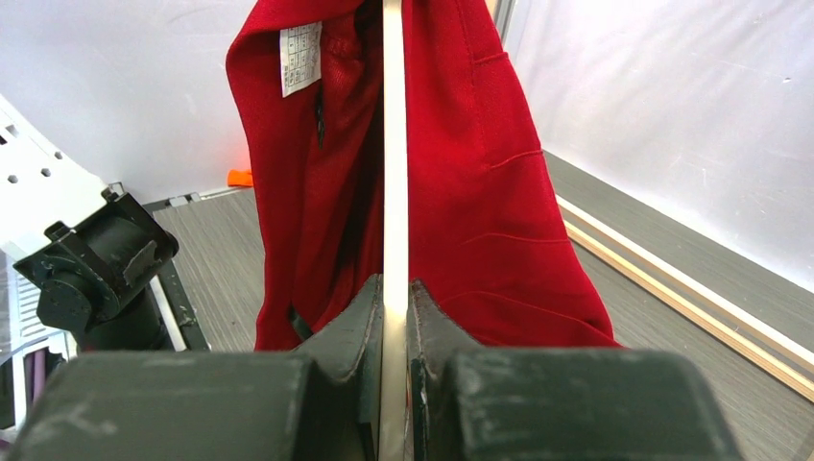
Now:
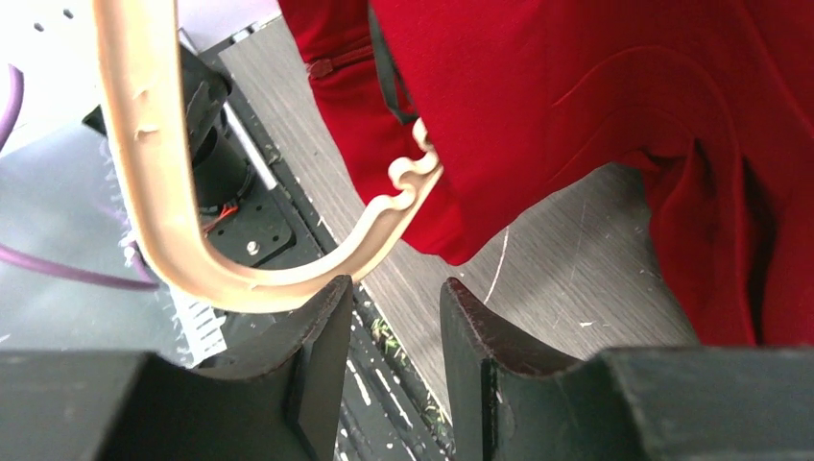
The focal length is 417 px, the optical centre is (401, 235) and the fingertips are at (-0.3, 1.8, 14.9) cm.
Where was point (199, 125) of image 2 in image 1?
[136, 279]
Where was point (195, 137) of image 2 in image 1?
[128, 290]
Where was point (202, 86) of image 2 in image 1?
[150, 245]
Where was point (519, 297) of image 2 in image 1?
out of view
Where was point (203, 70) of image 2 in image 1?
[157, 229]
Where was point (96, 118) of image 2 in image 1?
[30, 263]
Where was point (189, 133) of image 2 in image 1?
[124, 285]
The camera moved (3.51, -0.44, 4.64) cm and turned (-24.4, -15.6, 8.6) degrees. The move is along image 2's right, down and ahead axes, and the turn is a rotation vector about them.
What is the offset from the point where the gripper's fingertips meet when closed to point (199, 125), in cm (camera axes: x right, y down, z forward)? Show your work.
Same point in image 1: (136, 279)
Lens distortion: small
Without the rotation = (136, 279) rotated by (24.4, 15.6, -8.6) degrees = (266, 130)
Shift in x = 266 - 199 = 67 px
Pixels from centre = 266 - 401 = -135 px
Depth = (focal length * move right - pixels from centre * move ahead) / shift = (417 * 3.51 - (-135) * 4.64) / 67 = (1463.67 - (-626.4)) / 67 = 2090.07 / 67 = 31.2 cm
Right of the camera ≈ -15.3 cm
Down from the camera ≈ -8.3 cm
Offset = (right, down, depth) - fingertips = (-15.3, -8.3, 31.2) - (-0.3, 1.8, 14.9) = (-15.0, -10.1, 16.3) cm
Between the fingers? no
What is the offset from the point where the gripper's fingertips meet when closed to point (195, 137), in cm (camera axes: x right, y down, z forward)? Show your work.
Same point in image 1: (128, 290)
Lens distortion: small
Without the rotation = (128, 290) rotated by (24.4, 15.6, -8.6) degrees = (263, 141)
Shift in x = 263 - 195 = 68 px
Pixels from centre = 263 - 401 = -138 px
Depth = (focal length * move right - pixels from centre * move ahead) / shift = (417 * 3.51 - (-138) * 4.64) / 68 = (1463.67 - (-640.32)) / 68 = 2103.99 / 68 = 30.9 cm
Right of the camera ≈ -15.5 cm
Down from the camera ≈ -7.3 cm
Offset = (right, down, depth) - fingertips = (-15.5, -7.3, 30.9) - (-0.3, 1.8, 14.9) = (-15.2, -9.1, 16.0) cm
Between the fingers? no
